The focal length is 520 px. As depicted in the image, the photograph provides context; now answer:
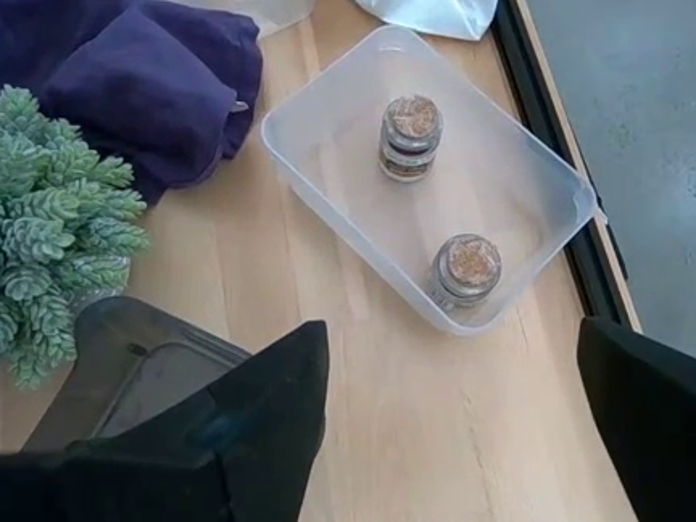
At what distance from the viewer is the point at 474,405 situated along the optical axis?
0.340 metres

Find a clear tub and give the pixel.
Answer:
(432, 181)

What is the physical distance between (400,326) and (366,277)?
4.1cm

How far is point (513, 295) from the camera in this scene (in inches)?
12.23

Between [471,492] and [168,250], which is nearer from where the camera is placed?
[471,492]

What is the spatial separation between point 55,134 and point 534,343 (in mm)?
315

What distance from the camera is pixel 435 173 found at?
38.3cm

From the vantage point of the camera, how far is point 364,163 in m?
0.390

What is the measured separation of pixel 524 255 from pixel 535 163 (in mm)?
68

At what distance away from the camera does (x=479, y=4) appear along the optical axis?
0.409 m

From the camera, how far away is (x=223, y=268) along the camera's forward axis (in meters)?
0.369

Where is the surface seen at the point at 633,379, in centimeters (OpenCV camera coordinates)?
(4.6, 1.9, 8.0)

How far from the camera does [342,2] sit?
437 mm

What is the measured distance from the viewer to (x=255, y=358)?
0.289 feet

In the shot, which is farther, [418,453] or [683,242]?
[683,242]

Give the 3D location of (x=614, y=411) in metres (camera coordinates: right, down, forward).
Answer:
(0.047, 0.026, 0.087)

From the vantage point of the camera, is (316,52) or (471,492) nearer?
(471,492)

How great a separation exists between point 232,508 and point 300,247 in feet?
1.027
